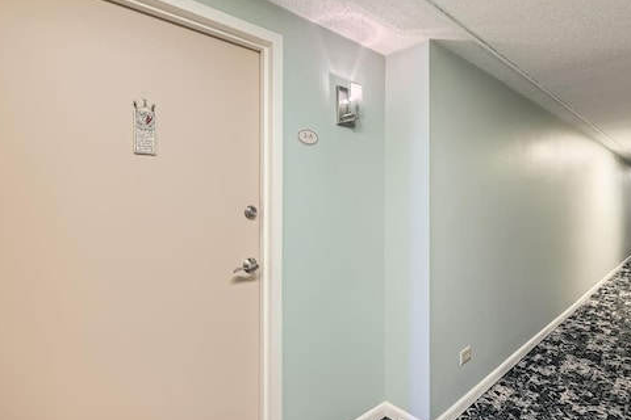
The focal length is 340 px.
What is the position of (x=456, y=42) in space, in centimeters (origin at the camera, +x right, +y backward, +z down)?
(85, -192, -100)

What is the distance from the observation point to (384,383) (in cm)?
218

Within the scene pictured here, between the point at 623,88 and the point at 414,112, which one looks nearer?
the point at 414,112

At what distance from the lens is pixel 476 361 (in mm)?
2319

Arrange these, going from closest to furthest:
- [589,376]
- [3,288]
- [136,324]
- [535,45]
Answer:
[3,288]
[136,324]
[535,45]
[589,376]

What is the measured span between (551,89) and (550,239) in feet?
5.09

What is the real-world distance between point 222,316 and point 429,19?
1784mm

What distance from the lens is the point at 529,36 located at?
1793 millimetres

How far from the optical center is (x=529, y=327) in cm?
296

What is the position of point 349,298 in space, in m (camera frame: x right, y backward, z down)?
(0.21, -1.96, 0.51)

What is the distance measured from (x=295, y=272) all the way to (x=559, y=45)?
205 centimetres

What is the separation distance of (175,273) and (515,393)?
7.97 ft

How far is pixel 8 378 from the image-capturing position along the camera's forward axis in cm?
121

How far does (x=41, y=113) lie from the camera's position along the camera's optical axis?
1.21 meters

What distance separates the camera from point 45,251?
48.6 inches

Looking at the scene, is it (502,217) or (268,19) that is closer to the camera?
(268,19)

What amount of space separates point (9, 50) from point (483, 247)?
8.51 ft

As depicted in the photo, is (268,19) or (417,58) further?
(417,58)

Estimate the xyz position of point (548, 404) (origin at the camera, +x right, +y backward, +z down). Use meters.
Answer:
(1.58, -2.15, 1.31)

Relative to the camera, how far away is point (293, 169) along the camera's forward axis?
1.71 meters

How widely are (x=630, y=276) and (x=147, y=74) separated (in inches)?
305

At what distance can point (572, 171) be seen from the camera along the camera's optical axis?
3.83 metres

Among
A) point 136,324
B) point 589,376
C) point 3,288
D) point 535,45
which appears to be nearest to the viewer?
point 3,288
